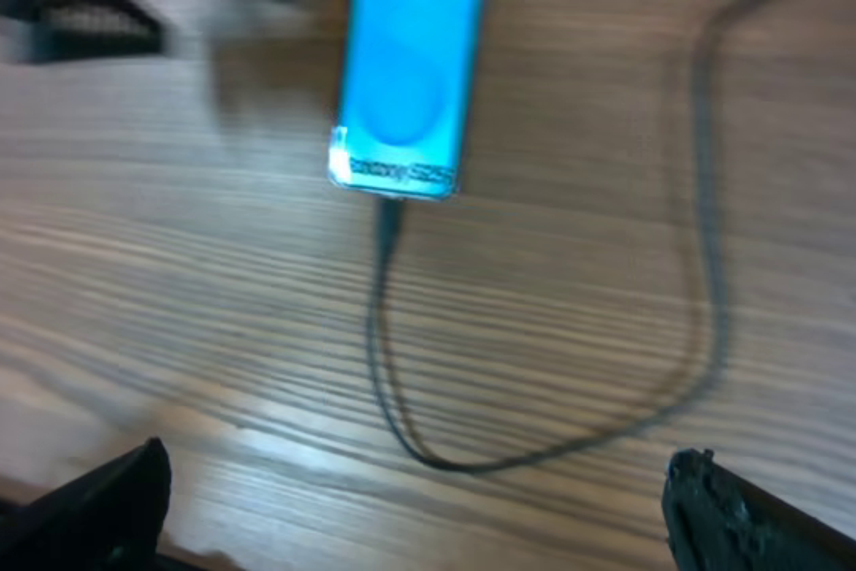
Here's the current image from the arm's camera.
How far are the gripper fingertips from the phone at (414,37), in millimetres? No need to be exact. Distance from the fingertips to the phone at (414,37): 240 mm.
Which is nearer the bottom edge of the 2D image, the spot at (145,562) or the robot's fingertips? The spot at (145,562) is nearer the bottom of the 2D image than the robot's fingertips.
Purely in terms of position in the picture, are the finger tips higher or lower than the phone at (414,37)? The finger tips are lower in the picture.
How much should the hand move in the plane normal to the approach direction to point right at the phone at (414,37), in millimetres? Move 4 mm left and 77 mm up.
